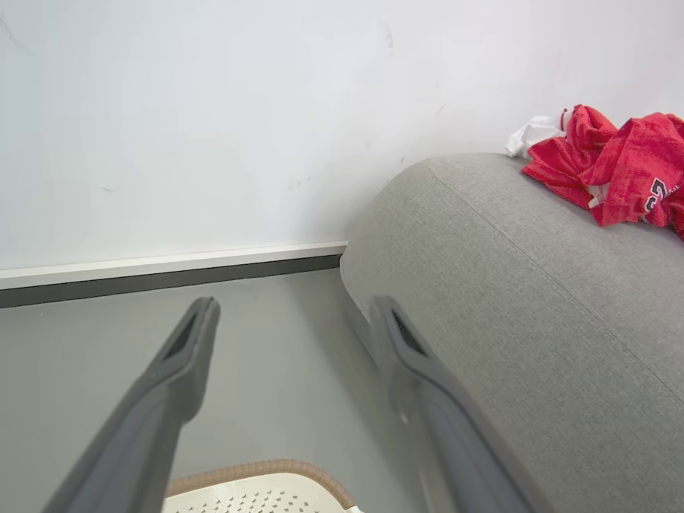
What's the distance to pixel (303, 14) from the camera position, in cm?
Around 45.1 cm
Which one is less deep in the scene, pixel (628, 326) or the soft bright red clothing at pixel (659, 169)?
Pixel (628, 326)
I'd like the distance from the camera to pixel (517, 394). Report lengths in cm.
Around 39.3 cm
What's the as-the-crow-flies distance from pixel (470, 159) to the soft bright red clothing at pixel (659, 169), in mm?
Around 195 mm
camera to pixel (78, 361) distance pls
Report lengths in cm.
Around 47.0 cm
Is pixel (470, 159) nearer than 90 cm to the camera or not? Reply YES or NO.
YES
